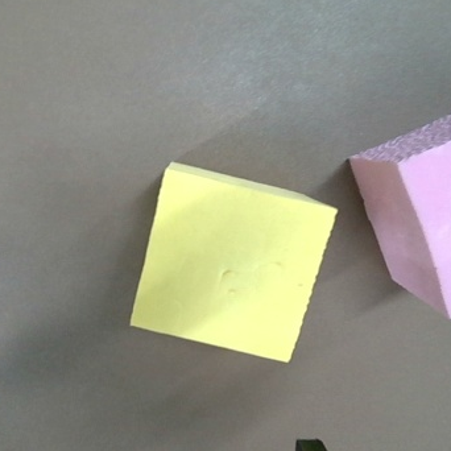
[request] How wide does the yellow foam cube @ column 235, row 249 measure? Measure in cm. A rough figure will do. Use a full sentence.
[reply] The width across the yellow foam cube @ column 235, row 249 works out to 6 cm.
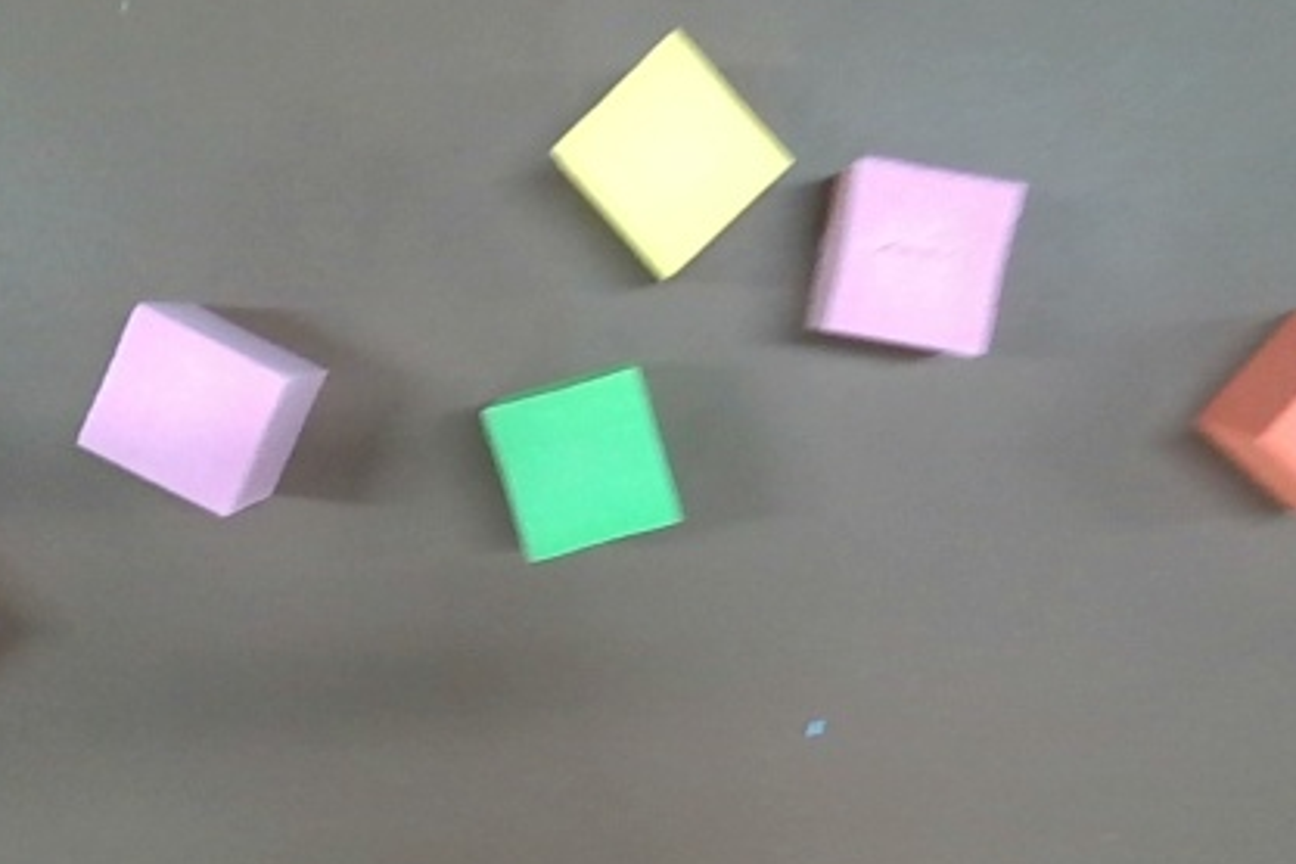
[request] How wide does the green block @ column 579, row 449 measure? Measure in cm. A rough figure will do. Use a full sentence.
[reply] The width across the green block @ column 579, row 449 works out to 6 cm.
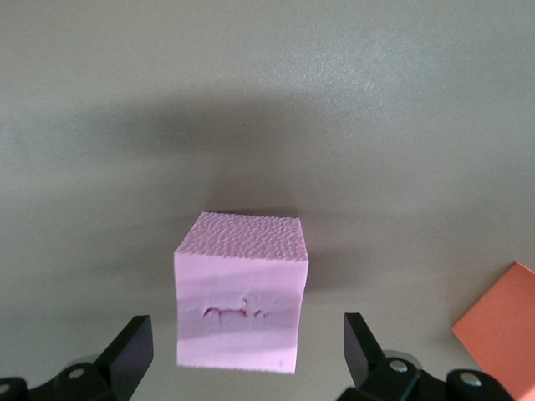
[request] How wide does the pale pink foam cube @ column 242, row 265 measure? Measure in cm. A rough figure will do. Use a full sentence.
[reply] The width across the pale pink foam cube @ column 242, row 265 works out to 6 cm.
